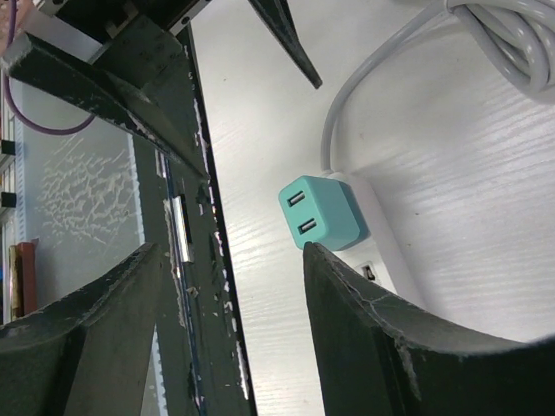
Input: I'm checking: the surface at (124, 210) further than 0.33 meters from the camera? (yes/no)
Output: Yes
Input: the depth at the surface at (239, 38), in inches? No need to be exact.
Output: 16 inches from the camera.
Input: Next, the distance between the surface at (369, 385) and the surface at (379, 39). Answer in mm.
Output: It comes to 289 millimeters.
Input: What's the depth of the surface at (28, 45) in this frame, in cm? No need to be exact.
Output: Somewhere near 18 centimeters.
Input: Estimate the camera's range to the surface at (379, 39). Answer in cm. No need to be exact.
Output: Maybe 32 centimeters.
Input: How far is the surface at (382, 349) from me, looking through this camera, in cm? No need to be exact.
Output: 7 centimeters, roughly.
